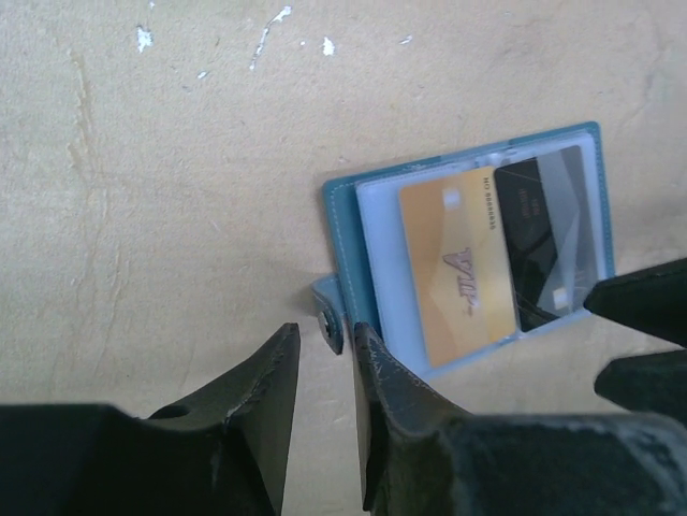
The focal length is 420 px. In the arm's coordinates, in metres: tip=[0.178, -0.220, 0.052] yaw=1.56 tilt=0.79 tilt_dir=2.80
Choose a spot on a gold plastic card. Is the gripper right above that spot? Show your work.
Gold plastic card: at (456, 269)
Going straight down, the gripper lands at: (301, 309)
Offset right in the image ≈ 0.070 m
Offset up in the image ≈ 0.018 m
Image right, in the arm's axes = (cos(yaw), sin(yaw)) = (cos(1.56), sin(1.56)) = (0.011, 1.000)
Image up, in the arm's axes = (-sin(yaw), cos(yaw)) = (-1.000, 0.011)
Move = offset right × image right + offset up × image up = 0.070 × (0.011, 1.000) + 0.018 × (-1.000, 0.011) = (-0.017, 0.070) m
New position = tip + move = (0.178, -0.220) + (-0.017, 0.070) = (0.161, -0.150) m
Distance to move = √((-0.017)² + 0.070²) = 0.072 m
Lined up (within 0.02 m)? 0.072 ≥ 0.02, so no
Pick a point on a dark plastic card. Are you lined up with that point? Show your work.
Dark plastic card: at (542, 242)
Going straight down, the gripper lands at: (301, 309)
Offset right in the image ≈ 0.120 m
Offset up in the image ≈ 0.029 m
Image right, in the arm's axes = (cos(yaw), sin(yaw)) = (cos(1.56), sin(1.56)) = (0.011, 1.000)
Image up, in the arm's axes = (-sin(yaw), cos(yaw)) = (-1.000, 0.011)
Move = offset right × image right + offset up × image up = 0.120 × (0.011, 1.000) + 0.029 × (-1.000, 0.011) = (-0.028, 0.120) m
New position = tip + move = (0.178, -0.220) + (-0.028, 0.120) = (0.150, -0.100) m
Distance to move = √((-0.028)² + 0.120²) = 0.123 m
Lined up (within 0.02 m)? 0.123 ≥ 0.02, so no
